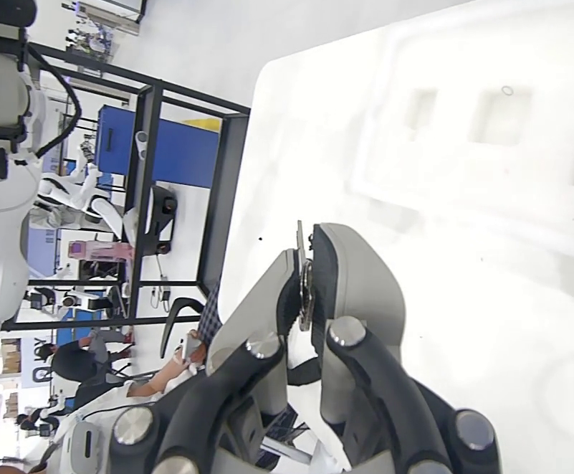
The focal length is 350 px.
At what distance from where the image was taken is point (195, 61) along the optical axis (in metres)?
3.031

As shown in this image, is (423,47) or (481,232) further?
(423,47)

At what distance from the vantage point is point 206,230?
1507 mm

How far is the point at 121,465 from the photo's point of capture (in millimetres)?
63

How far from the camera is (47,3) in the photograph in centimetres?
464.8

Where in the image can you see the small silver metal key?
(300, 241)

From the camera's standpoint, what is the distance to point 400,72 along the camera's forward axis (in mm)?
393

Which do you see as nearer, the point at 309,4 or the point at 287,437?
the point at 287,437

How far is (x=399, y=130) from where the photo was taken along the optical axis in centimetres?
39.2

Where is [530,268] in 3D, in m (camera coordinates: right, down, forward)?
(0.218, 0.028, 0.287)

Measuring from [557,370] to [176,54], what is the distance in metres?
4.019

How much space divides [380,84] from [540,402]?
14.92 inches

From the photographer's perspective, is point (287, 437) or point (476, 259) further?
point (287, 437)

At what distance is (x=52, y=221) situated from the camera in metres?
2.857

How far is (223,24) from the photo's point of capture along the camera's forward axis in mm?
2612

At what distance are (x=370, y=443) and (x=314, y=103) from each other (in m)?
0.565

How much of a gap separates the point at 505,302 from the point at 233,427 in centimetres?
31.8

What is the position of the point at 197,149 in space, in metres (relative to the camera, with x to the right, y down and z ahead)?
(-0.567, -0.538, 2.188)
